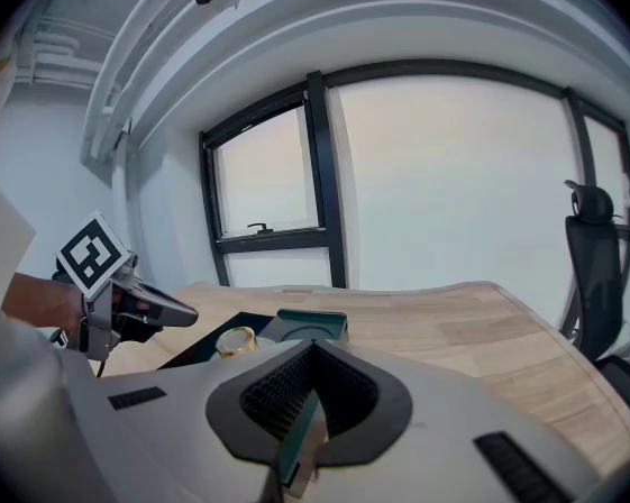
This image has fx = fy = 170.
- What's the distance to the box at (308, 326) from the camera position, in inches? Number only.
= 11
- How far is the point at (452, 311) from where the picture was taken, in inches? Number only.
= 13
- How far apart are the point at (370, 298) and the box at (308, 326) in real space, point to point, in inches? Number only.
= 11
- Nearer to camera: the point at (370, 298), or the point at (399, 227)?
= point at (370, 298)
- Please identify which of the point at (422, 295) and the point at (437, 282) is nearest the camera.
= point at (422, 295)
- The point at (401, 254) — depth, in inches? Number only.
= 31
